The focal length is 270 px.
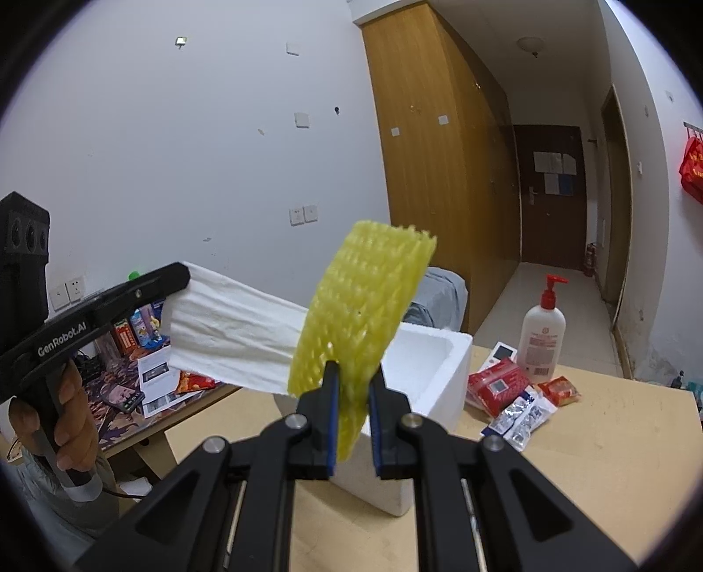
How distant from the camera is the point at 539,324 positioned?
1.183 feet

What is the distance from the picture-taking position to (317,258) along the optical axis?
4.733ft

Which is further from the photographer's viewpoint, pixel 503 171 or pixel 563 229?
pixel 563 229

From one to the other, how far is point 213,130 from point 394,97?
1.224m

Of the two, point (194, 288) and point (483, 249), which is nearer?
point (194, 288)

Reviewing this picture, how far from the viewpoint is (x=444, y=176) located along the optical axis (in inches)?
58.20

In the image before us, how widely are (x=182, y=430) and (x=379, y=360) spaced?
49.8 centimetres

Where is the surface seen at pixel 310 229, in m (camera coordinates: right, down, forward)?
(-0.221, -0.372, 1.374)

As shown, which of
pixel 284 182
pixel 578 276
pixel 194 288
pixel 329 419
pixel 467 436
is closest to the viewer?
pixel 329 419

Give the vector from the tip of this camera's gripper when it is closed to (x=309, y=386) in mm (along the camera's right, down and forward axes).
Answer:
(-23, 8, 4)

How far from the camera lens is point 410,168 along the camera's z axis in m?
1.605

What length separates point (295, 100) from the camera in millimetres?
1123

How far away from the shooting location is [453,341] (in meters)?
0.295

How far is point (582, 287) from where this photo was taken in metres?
2.332

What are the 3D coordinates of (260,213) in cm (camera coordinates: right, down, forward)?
(-42.4, -39.7, 114.8)

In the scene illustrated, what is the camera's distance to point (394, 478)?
6.7cm

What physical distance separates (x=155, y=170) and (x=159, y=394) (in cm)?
83.8

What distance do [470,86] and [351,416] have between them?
90.28 inches

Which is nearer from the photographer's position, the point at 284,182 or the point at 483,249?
the point at 284,182

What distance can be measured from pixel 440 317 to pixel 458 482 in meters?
1.500

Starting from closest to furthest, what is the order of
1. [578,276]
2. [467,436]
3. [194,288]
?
1. [194,288]
2. [467,436]
3. [578,276]

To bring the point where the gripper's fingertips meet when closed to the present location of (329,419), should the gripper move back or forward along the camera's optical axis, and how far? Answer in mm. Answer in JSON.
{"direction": "back", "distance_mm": 48}

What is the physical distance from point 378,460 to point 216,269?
45.18 inches

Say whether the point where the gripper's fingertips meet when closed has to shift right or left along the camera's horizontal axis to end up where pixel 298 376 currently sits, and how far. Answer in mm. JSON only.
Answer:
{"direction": "left", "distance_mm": 31}

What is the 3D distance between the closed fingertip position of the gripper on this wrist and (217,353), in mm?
105

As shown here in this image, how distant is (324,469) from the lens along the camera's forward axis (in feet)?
0.213

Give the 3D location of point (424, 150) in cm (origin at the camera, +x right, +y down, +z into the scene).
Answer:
(46.1, -95.3, 148.8)
